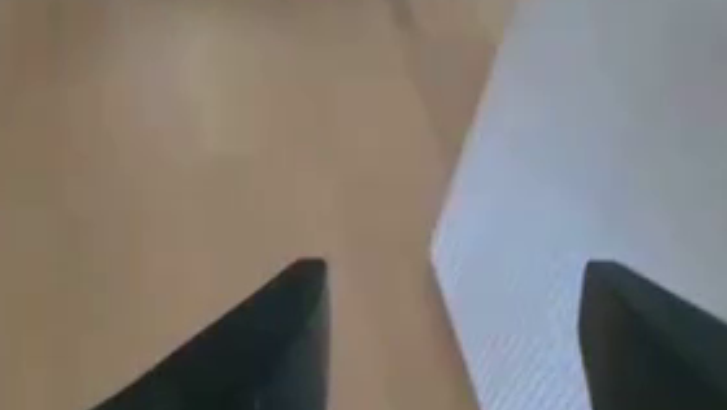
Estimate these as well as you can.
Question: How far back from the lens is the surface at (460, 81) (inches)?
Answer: It's roughly 14.6 inches from the lens.

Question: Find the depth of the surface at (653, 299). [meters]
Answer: Roughly 0.095 meters from the viewpoint.

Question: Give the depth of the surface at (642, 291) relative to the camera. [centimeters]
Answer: That's 9.8 centimeters.

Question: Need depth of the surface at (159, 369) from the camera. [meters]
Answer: About 0.078 meters from the camera.

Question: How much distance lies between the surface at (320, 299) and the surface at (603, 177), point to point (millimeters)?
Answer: That's roughly 115 millimeters.

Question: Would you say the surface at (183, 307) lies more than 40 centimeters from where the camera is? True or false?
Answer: false

